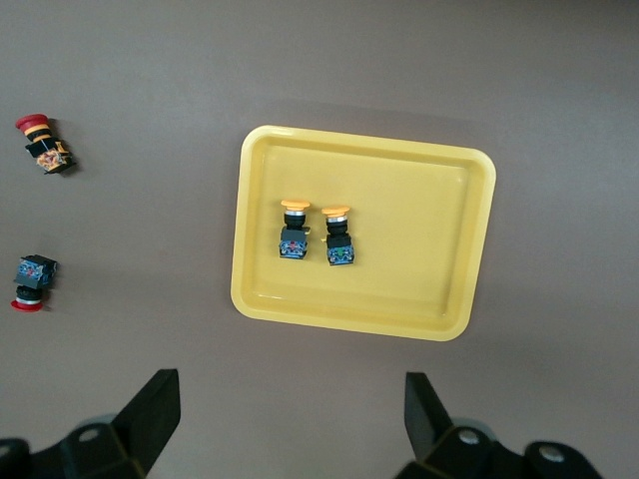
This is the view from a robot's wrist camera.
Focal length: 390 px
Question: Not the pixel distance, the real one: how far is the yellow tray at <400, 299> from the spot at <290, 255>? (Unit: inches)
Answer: 6.8 inches

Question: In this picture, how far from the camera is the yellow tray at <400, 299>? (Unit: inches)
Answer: 21.9 inches

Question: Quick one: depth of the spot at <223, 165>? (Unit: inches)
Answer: 21.0 inches

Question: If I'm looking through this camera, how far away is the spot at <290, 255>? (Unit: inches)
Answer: 20.5 inches

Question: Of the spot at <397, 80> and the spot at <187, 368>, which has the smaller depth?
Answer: the spot at <397, 80>

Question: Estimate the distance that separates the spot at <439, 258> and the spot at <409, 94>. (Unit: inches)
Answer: 8.9 inches

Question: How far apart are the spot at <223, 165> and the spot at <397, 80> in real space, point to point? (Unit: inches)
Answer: 10.2 inches

